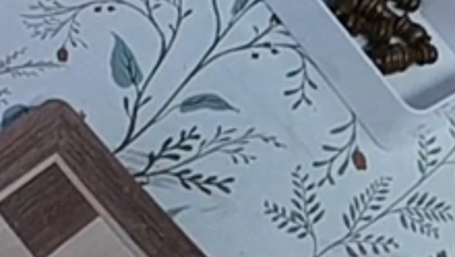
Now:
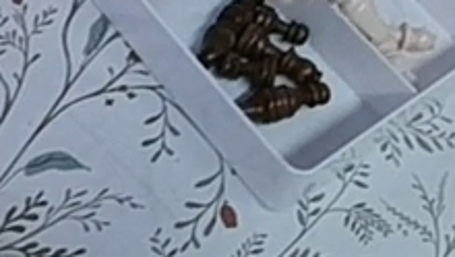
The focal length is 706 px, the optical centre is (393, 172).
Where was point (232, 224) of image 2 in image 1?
[362, 167]
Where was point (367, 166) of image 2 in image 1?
out of view
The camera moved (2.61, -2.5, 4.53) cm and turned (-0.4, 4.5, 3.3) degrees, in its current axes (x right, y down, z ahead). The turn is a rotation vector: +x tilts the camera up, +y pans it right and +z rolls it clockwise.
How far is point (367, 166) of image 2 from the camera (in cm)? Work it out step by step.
Same point in image 1: out of view, so can't triangulate
Estimated depth ~ 33.0 cm
